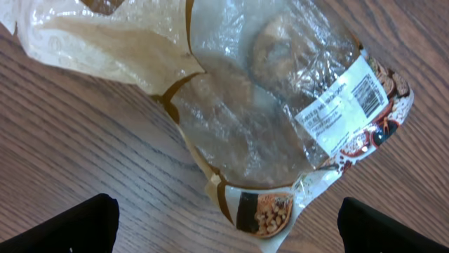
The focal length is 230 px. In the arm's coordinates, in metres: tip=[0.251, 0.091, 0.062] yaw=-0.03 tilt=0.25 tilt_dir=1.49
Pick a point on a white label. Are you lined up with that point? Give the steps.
White label: pixel (353, 102)
Where the gripper would land: (222, 172)
Offset right in the picture: about 0.073 m
Offset up in the picture: about 0.041 m
Picture right, in the arm's axes = (cos(yaw), sin(yaw)) = (cos(-0.03), sin(-0.03)) = (1.000, -0.030)
Picture up, in the arm's axes = (-sin(yaw), cos(yaw)) = (0.030, 1.000)
Move = offset right * picture right + offset up * picture up = 0.073 * (1.000, -0.030) + 0.041 * (0.030, 1.000) = (0.074, 0.039) m
Goal = tip + move = (0.251, 0.091) + (0.074, 0.039) = (0.325, 0.130) m
Distance to move = sqrt(0.074^2 + 0.039^2) = 0.084 m
Lined up (within 0.02 m)? 0.084 >= 0.02, so no
